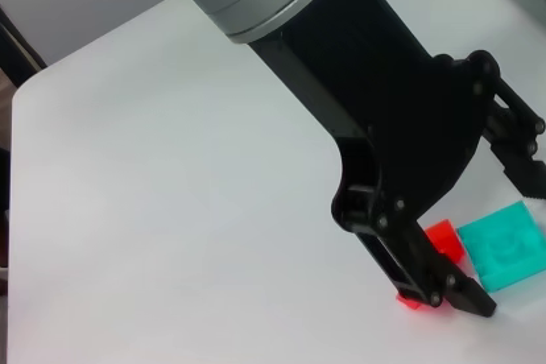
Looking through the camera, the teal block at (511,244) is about 33.7 cm away.
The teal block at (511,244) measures 3.2 cm across.
